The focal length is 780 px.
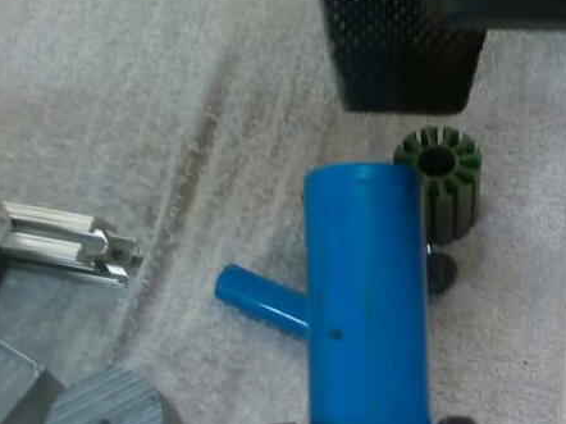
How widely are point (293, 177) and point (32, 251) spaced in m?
0.131

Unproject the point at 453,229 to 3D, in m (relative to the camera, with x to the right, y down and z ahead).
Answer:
(0.079, 0.008, 0.358)

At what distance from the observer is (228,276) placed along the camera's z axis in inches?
14.21

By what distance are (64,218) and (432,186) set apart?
0.578 feet

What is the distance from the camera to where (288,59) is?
448mm

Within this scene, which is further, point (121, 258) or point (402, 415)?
point (121, 258)

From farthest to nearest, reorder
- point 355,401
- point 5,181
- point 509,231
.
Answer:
1. point 5,181
2. point 509,231
3. point 355,401

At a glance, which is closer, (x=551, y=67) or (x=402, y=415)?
(x=402, y=415)

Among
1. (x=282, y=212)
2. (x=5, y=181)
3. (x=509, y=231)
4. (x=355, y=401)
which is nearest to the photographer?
(x=355, y=401)

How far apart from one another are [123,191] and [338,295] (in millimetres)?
338

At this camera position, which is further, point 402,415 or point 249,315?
point 249,315

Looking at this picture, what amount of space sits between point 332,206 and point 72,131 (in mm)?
375

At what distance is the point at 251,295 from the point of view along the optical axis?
1.162ft

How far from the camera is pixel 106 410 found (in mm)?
322

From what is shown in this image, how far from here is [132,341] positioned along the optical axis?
36.8cm

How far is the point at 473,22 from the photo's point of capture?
7.8 cm

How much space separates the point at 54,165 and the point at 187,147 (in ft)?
0.240

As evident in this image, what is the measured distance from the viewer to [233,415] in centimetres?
34.0

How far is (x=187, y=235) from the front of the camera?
0.395 metres

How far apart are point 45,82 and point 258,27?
12.7 centimetres

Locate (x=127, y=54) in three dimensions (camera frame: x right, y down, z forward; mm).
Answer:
(-91, -92, 472)

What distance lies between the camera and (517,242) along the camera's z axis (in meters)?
0.360

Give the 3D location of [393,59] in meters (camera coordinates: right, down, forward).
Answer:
(0.018, -0.025, 0.129)
